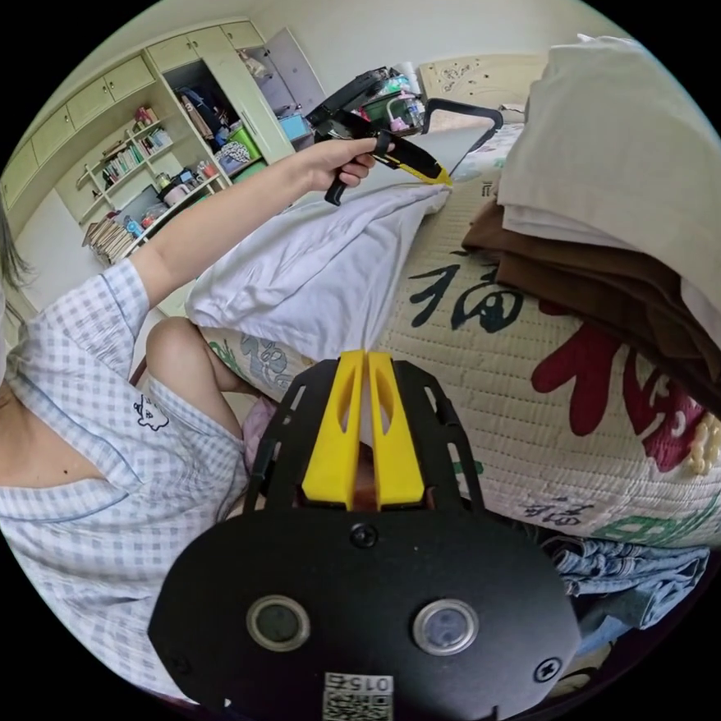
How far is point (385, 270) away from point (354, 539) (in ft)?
0.716

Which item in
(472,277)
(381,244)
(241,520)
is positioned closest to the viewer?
(241,520)

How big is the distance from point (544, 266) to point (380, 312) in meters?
0.143

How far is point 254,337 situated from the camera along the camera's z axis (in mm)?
336

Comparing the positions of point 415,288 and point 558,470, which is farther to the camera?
point 415,288

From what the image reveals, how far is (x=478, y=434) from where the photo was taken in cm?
15.3

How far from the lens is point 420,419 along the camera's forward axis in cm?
8.0

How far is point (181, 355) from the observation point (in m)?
0.446

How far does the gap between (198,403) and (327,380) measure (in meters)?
0.525

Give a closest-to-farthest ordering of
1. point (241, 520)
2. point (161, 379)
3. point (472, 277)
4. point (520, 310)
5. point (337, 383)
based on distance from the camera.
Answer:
point (241, 520), point (337, 383), point (520, 310), point (472, 277), point (161, 379)

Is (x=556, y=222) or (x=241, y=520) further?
(x=556, y=222)

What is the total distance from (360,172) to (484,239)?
199 mm

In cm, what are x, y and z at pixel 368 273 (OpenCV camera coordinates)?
(0.8, -8.7, 22.2)

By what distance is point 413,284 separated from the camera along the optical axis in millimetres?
213

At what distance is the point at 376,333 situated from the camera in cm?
19.6

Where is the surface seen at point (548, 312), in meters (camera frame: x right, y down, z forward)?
(0.143, -0.036, 0.139)

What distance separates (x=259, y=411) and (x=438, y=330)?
0.600m

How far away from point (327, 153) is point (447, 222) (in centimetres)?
17.8

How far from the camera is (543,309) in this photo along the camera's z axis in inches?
5.57

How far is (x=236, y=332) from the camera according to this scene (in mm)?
364

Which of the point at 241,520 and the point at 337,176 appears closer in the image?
the point at 241,520

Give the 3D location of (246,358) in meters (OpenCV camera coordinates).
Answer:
(-0.201, -0.003, 0.381)

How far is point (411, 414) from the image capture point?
0.082m
